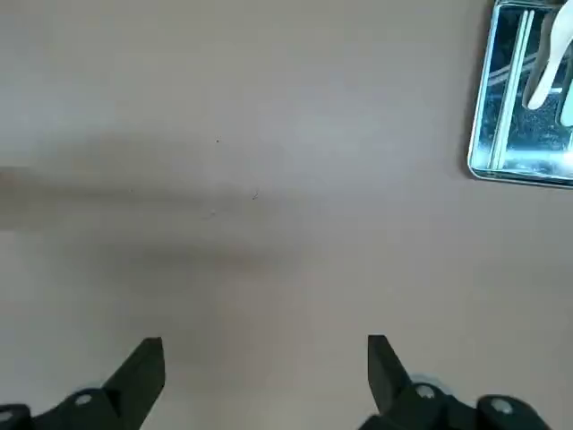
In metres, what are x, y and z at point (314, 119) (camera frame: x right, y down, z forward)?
(0.041, -0.147, 0.524)

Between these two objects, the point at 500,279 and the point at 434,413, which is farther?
the point at 500,279

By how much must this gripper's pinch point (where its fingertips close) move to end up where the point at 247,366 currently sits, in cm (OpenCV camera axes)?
(-5.9, 19.7, 42.3)

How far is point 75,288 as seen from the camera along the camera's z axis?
1.843 ft

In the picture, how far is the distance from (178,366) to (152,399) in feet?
1.666

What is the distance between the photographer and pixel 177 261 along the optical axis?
21.85 inches

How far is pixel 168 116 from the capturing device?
0.524m

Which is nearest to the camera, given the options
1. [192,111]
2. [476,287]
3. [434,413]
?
[434,413]

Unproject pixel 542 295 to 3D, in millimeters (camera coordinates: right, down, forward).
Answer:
(413, 128, 558)

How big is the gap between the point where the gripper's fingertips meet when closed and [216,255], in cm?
41.2

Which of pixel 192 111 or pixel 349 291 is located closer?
pixel 192 111

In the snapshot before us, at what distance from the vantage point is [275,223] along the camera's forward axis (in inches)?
21.48

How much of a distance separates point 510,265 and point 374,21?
434 millimetres

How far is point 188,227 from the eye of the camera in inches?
21.56

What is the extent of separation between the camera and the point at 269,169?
0.534 m

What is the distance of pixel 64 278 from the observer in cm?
56.0

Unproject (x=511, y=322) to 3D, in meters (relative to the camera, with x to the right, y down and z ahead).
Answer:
(0.368, 0.173, 0.564)

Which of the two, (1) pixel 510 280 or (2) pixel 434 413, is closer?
(2) pixel 434 413

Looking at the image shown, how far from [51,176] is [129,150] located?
131 mm

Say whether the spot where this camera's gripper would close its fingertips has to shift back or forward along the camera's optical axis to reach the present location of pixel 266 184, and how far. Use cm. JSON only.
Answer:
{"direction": "forward", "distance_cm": 38.2}

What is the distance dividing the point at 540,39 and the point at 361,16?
26.3 centimetres

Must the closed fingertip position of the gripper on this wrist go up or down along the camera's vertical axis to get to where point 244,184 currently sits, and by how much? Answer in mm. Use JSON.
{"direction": "up", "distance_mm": 103}

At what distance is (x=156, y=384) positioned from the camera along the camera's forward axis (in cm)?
13.3

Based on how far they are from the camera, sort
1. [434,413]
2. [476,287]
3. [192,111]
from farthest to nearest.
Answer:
1. [476,287]
2. [192,111]
3. [434,413]

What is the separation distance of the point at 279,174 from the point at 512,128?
0.358 meters

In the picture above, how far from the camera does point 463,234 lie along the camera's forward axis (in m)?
0.546

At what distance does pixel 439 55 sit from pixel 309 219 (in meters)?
0.311
